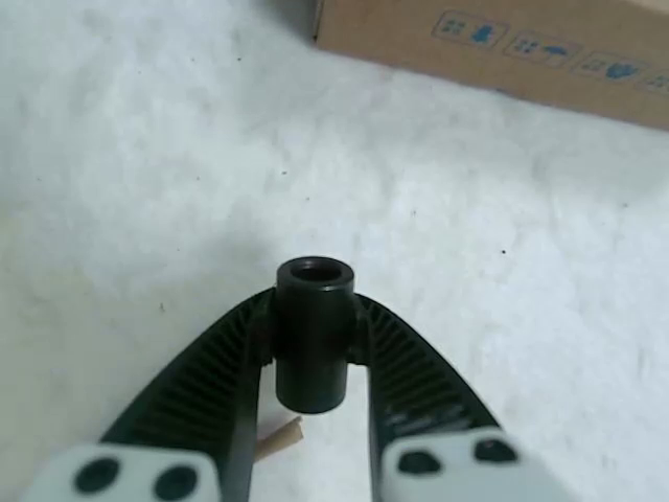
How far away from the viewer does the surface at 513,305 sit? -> The depth is 6.0 in.
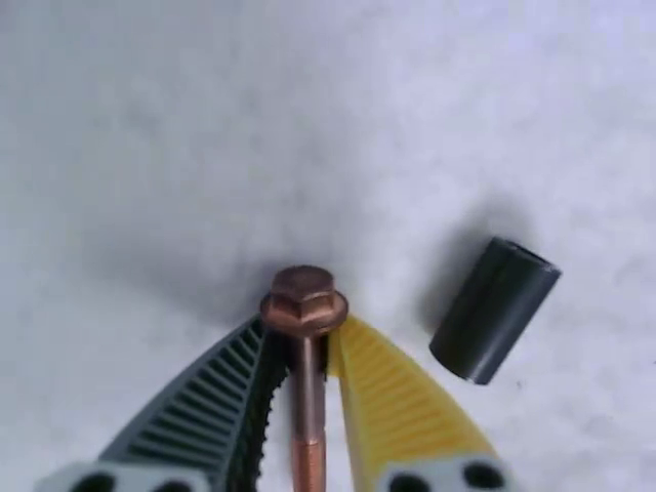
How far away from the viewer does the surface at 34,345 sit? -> The depth is 4.5 in.
